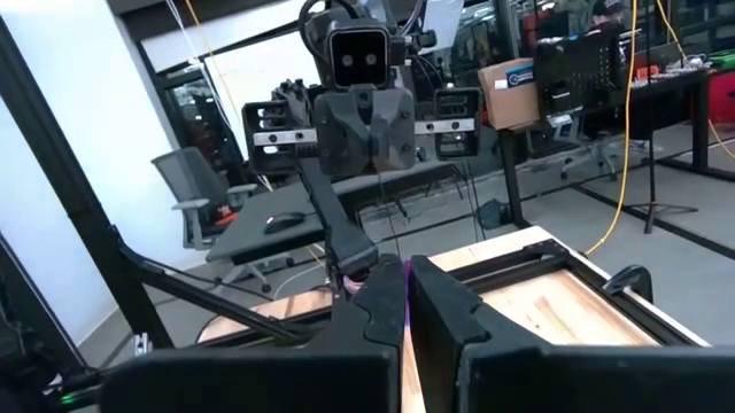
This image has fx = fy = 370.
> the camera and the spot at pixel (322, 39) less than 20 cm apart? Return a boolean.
False
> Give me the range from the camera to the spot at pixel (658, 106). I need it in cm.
275.4 cm
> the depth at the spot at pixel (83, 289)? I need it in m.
2.707 m
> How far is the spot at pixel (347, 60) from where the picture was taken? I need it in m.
0.291 m
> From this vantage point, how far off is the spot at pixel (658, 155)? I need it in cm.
316.9 cm
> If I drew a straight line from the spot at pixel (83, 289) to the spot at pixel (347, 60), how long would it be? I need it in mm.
3302 mm
